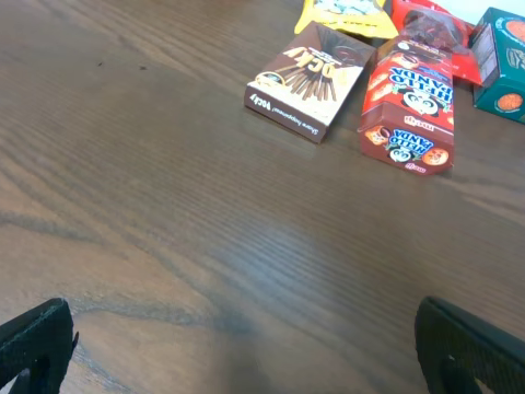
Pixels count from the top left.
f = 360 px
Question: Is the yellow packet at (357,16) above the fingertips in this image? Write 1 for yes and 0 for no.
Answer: 1

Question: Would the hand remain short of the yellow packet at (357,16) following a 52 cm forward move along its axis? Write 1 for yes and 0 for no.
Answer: 0

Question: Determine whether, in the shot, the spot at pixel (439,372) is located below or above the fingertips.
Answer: below

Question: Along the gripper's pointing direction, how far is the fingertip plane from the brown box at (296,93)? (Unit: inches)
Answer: about 9.1 in

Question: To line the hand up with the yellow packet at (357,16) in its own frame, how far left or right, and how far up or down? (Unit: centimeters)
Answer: right: 12.9 cm, up: 8.9 cm

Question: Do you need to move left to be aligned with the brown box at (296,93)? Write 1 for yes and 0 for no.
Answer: 0

